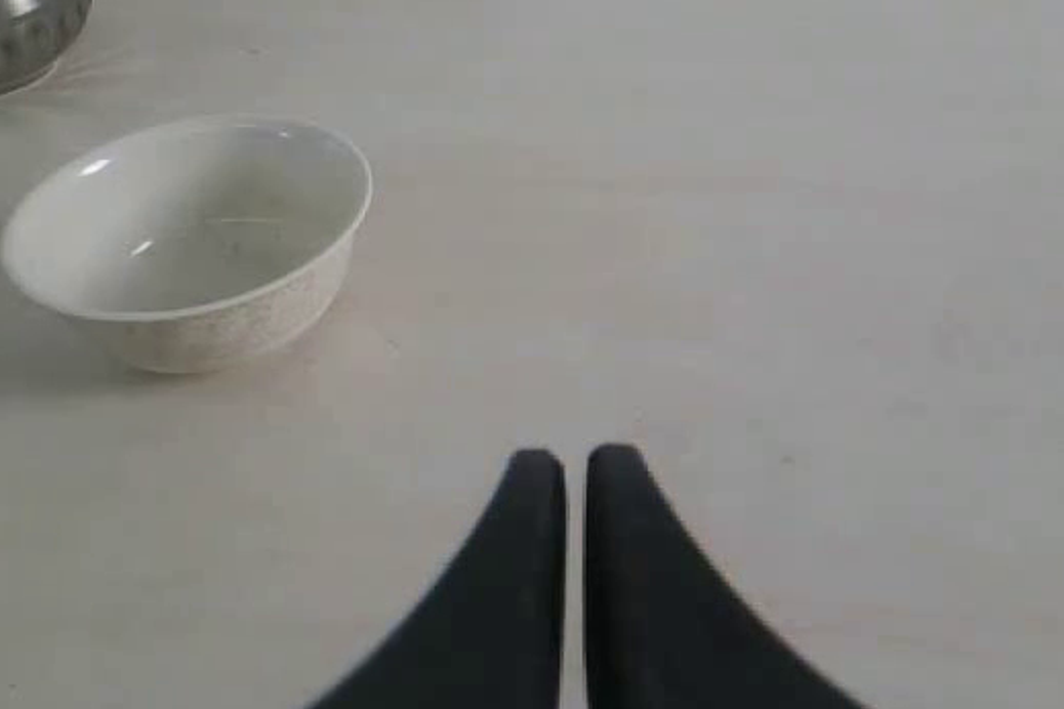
Input: I'd like to know which is nearer the camera: the smaller dimpled steel bowl located at <3, 1> or the white bowl located at <189, 238>.
Output: white bowl
Input: Tell me if the white bowl located at <189, 238> would slide into a 24 centimeters opening without touching the sides.
Output: yes
